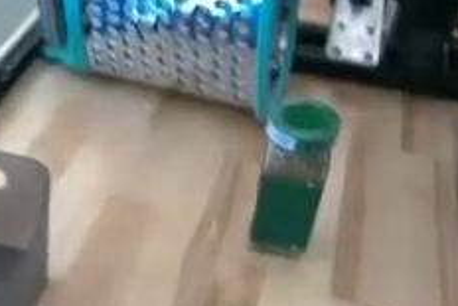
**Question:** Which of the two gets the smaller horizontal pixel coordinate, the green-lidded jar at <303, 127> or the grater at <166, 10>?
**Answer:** the grater

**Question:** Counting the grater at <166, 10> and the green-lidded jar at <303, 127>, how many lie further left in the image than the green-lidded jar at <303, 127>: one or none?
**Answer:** one

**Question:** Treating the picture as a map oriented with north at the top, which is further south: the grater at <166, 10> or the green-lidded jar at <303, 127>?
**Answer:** the green-lidded jar

